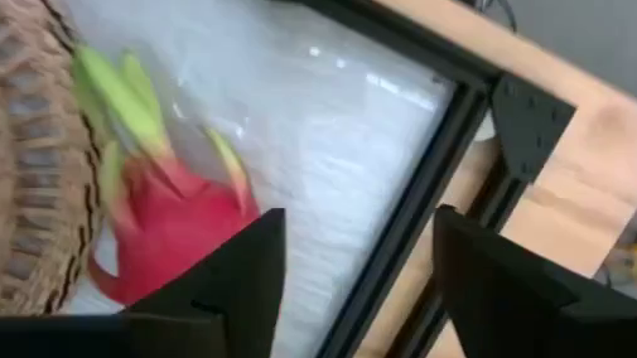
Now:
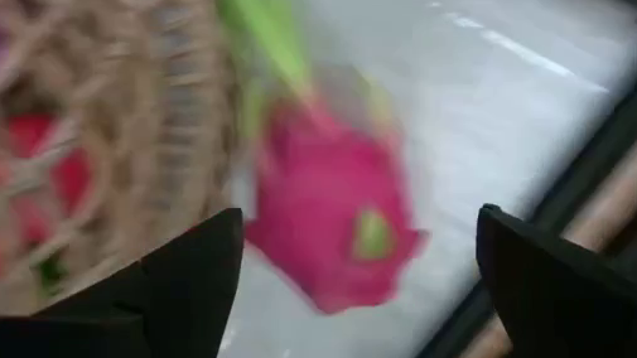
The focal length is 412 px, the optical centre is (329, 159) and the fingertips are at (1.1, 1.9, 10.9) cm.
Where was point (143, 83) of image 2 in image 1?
out of view
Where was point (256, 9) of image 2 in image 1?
[108, 77]
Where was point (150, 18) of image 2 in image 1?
out of view
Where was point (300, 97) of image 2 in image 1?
[155, 156]
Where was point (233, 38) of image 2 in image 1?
[89, 101]
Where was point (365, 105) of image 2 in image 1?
[218, 157]
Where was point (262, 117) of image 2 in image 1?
[120, 176]
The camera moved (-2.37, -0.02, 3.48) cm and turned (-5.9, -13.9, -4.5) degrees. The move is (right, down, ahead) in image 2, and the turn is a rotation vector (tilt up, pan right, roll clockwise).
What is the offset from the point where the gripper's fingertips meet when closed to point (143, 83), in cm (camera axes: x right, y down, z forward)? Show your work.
In image 1: out of view, so can't triangulate
Depth by eye ≈ 26.1 cm
Right of the camera = (x - centre x) · depth / focal length = (143 - 329) · 26.1 / 412 = -11.8 cm
Down from the camera = (y - centre y) · depth / focal length = (83 - 159) · 26.1 / 412 = -4.8 cm
From the fingertips = (right, down, depth) - fingertips = (-11.8, -4.8, 26.1) - (1.1, 1.9, 10.9) = (-12.9, -6.7, 15.2) cm
Between the fingers? no
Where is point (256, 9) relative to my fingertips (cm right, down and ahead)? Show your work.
In image 1: (108, 77)
Lens distortion: small, but the point shifts too little to triangulate reliably
Depth by eye ≈ 21.0 cm
Right of the camera = (x - centre x) · depth / focal length = (256 - 329) · 21.0 / 412 = -3.7 cm
Down from the camera = (y - centre y) · depth / focal length = (9 - 159) · 21.0 / 412 = -7.6 cm
From the fingertips = (right, down, depth) - fingertips = (-3.7, -7.6, 21.0) - (1.1, 1.9, 10.9) = (-4.8, -9.5, 10.1) cm
Between the fingers? no
